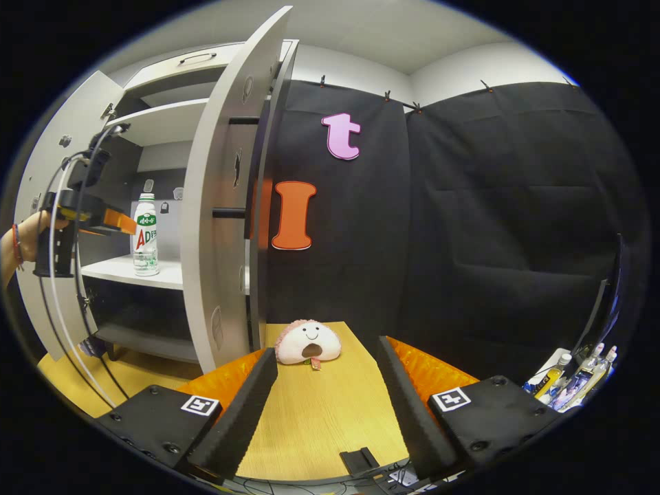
Okay, how far behind the pink plush toy seen at (307,341) does the surface at (432,197) sit, in meters? Reply in plain English.

Around 0.332m deeper.

Which is closer to where the photo was taken from, the surface at (459,242) or the wooden table seen at (321,420)? Reply in plain English.

The wooden table seen at (321,420) is closest.

the depth at the surface at (317,277), in meters? Reply in plain English.

Maybe 0.946m.

Does the camera see the surface at (224,212) at a greater distance than the surface at (428,204)? Reply YES or NO.

NO

Estimate depth: the surface at (388,333). (Unit: meters) Reply in plain English.

Close to 1.063m.

Distance of the surface at (432,197) relative to the surface at (224,212), in meters? Reply in plain English.

Close to 1.006m.

Could you tell me how far apart the wooden table seen at (321,420) and the pink plush toy seen at (307,341) really are, in meters? Reply in plain English.

Approximately 0.290m.

I want to know how far the surface at (393,228) is from the camera. (Unit: meters) Reply in plain English.

1.009m or so.

